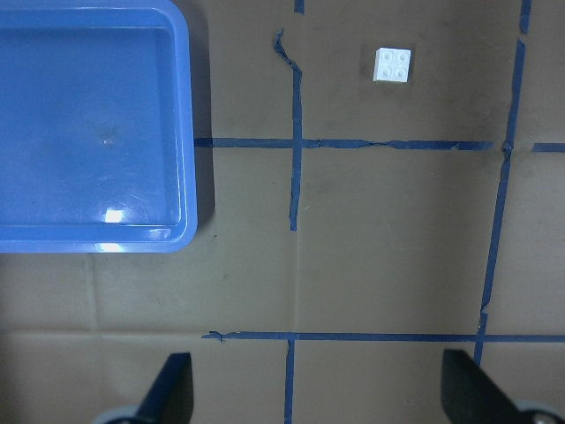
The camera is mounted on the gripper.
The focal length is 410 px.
The segment joining the tray at (x=98, y=133) and the spot at pixel (x=364, y=66) has a length of 304 mm.
The real-world distance between the spot at pixel (x=467, y=122) and the spot at pixel (x=512, y=261) is approximately 179 mm.
Relative to the camera, the tray at (x=98, y=133) sits at a depth of 462 mm.
The camera is separated from the spot at pixel (x=467, y=122) by 457 mm.
